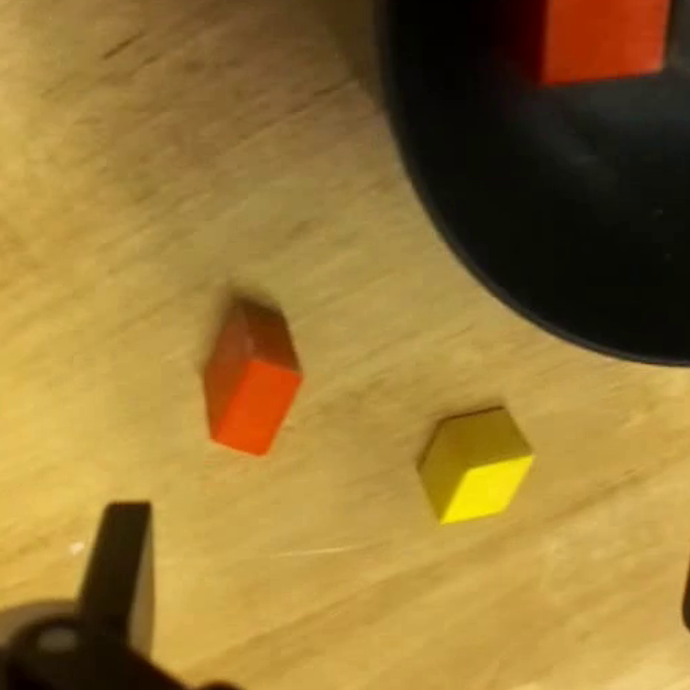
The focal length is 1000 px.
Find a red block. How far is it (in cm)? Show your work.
Location: (606, 22)
Endpoints: (516, 22), (667, 22)
Size in the image = 667 - 516 = 151 px
Actual size ~ 3.1 cm
Distance = focal length * actual size / size in the image = 1000 * 3.1 / 151 = 20.5 cm
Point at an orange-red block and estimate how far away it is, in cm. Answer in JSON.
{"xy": [252, 381], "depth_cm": 25.8}
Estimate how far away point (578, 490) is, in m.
0.332
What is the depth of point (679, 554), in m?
0.353
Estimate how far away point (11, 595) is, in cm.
33.2
